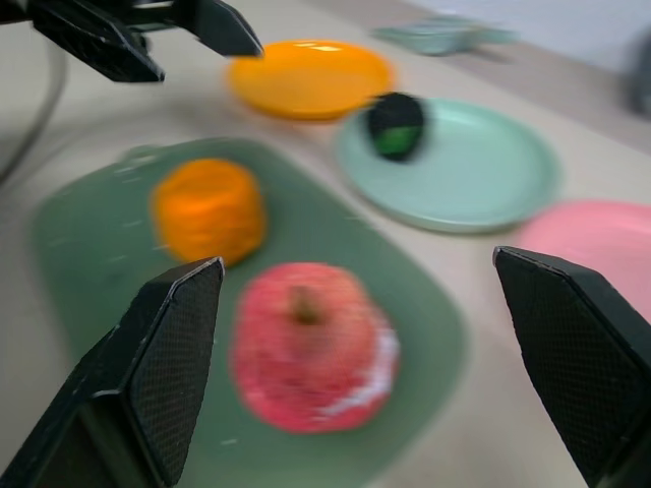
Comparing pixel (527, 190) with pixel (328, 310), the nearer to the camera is pixel (328, 310).
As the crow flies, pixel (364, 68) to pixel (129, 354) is 50.9 cm.
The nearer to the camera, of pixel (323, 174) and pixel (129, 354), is pixel (129, 354).
